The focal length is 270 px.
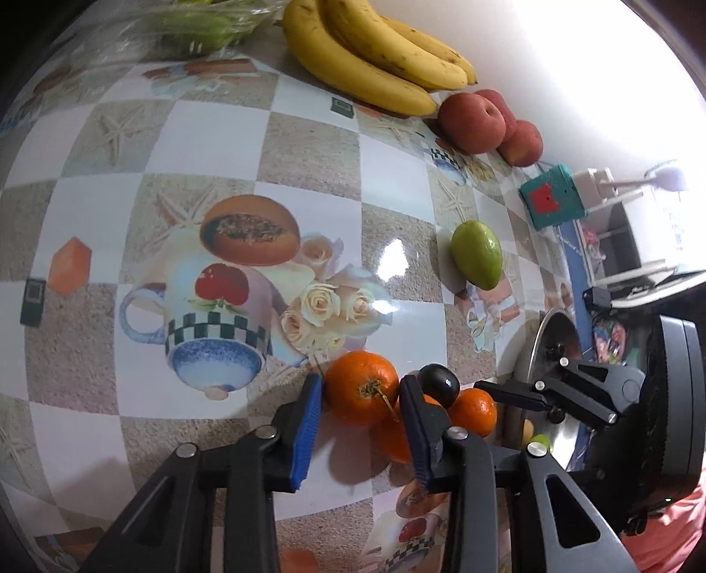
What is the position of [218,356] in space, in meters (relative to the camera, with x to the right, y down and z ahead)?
(-0.065, 0.021, 0.113)

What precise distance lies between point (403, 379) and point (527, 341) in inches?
7.45

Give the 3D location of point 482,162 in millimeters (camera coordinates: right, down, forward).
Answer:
(152, -180, 270)

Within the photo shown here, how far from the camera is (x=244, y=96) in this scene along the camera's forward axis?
5.14 inches

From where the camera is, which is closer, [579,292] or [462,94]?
[462,94]

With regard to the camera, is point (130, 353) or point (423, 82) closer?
point (130, 353)

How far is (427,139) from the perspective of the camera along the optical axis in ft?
0.712

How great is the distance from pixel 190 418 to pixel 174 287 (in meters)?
0.062

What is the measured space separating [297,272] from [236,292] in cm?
3.4

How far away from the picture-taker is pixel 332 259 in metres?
0.149

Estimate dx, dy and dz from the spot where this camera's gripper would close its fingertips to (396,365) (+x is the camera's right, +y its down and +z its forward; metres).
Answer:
(0.023, -0.001, 0.030)

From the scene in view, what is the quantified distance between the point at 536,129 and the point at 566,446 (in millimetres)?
468

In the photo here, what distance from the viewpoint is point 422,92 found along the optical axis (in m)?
0.182

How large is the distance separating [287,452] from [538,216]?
40.7 centimetres

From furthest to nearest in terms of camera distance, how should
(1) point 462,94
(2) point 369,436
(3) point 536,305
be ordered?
(3) point 536,305, (1) point 462,94, (2) point 369,436

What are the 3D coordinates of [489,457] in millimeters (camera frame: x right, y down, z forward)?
(39, 44, 65)

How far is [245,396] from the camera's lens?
0.116m

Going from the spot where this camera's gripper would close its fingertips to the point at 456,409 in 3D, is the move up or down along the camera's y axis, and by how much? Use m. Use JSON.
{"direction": "down", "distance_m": 0.029}

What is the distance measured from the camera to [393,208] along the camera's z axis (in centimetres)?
17.7

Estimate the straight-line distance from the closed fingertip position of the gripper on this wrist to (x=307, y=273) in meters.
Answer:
0.061

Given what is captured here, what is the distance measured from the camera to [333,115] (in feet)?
0.538

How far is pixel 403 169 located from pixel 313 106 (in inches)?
3.38

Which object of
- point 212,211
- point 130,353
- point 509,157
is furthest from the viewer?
point 509,157

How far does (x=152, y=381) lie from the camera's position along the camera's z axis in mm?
94

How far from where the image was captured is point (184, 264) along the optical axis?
0.358 ft

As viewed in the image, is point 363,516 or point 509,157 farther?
point 509,157

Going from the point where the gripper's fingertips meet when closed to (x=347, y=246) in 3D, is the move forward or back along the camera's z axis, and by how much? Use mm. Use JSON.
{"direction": "forward", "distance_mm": 25}
